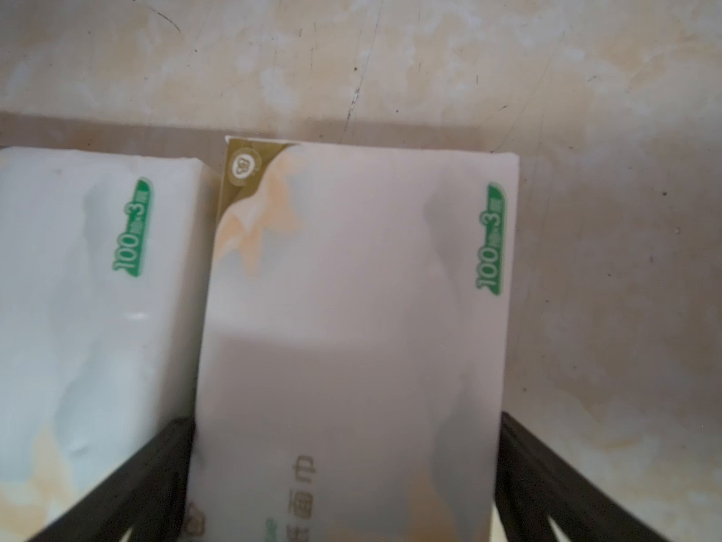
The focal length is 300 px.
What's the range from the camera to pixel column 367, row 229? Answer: Its depth is about 3.4 inches.
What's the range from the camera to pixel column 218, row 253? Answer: Its depth is about 3.4 inches.
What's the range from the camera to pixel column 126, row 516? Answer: Its depth is about 2.6 inches.
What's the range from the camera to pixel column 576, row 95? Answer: Its depth is about 5.6 inches.
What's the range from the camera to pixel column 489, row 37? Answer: Its depth is about 5.7 inches.
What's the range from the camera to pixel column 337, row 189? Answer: Its depth is about 3.4 inches.
